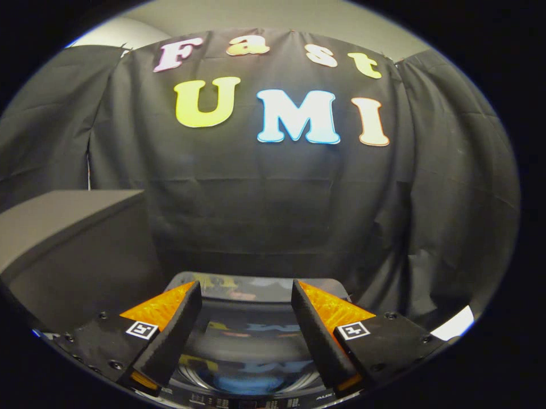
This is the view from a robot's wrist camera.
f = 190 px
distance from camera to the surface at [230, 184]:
0.772 metres.
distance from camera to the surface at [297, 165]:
0.753 metres.
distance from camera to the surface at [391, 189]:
0.781 metres.
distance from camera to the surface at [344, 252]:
0.856 metres.
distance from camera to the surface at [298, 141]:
0.729 metres.
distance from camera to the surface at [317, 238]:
0.832 metres.
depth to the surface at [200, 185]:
0.764 metres.
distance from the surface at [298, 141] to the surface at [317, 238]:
0.495 metres.
